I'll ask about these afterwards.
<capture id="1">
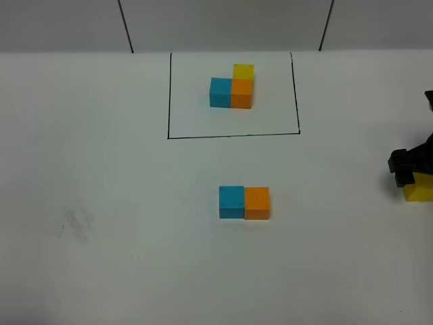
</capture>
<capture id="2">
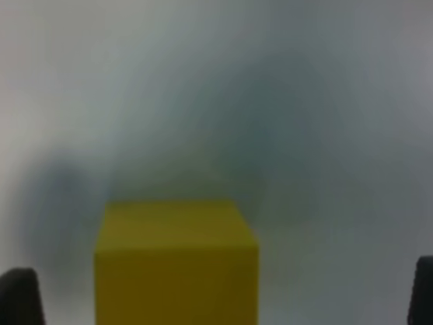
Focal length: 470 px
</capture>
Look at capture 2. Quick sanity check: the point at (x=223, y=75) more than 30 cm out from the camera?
No

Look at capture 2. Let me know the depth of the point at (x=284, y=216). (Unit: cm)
15.3 cm

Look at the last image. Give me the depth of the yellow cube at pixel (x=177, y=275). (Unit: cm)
10.9 cm

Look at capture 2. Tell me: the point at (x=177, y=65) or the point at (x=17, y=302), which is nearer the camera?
The point at (x=17, y=302)

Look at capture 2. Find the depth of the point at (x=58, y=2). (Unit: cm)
13.4 cm

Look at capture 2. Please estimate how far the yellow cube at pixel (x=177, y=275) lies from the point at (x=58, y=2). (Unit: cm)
8.3 cm

